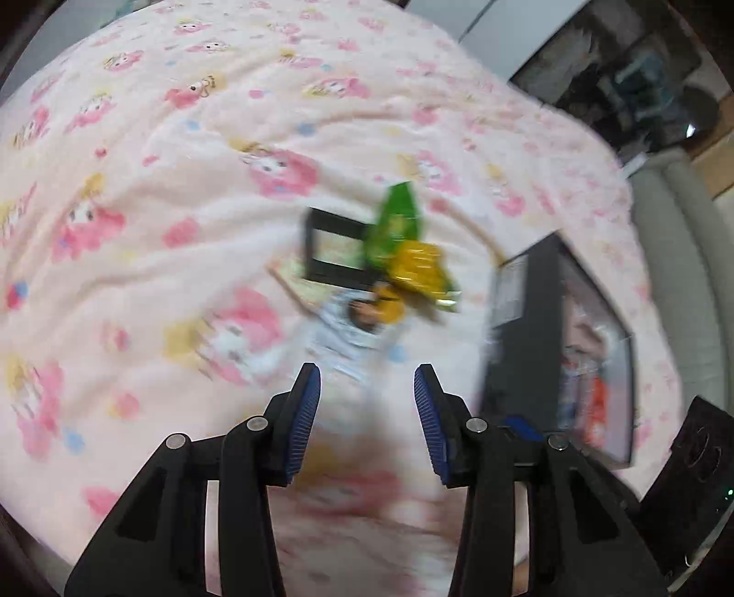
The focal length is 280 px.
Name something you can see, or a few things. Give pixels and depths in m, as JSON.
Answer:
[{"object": "green packet", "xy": [395, 225], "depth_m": 0.257}, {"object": "green-yellow snack bag", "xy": [404, 248], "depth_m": 0.251}]

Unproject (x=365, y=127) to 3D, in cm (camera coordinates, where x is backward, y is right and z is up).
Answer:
(-32.0, 0.1, 22.5)

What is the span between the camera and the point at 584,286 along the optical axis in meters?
0.31

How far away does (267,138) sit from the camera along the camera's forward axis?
10.07 inches

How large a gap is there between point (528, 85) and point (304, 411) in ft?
6.50

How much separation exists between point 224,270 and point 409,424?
0.633 ft

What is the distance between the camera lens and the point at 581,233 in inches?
19.41

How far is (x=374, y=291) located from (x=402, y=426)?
4.68 inches

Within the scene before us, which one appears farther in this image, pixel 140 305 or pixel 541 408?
pixel 541 408

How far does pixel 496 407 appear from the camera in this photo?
236 mm

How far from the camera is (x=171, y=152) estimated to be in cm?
19.1

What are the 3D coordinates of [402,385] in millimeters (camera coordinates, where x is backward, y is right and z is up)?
(-227, 32, -72)

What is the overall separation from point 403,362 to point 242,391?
133mm

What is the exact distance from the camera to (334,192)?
10.74 inches

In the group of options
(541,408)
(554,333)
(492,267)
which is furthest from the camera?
(492,267)

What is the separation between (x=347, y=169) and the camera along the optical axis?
0.922 ft

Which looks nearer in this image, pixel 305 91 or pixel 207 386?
pixel 207 386

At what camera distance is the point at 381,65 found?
0.40 metres
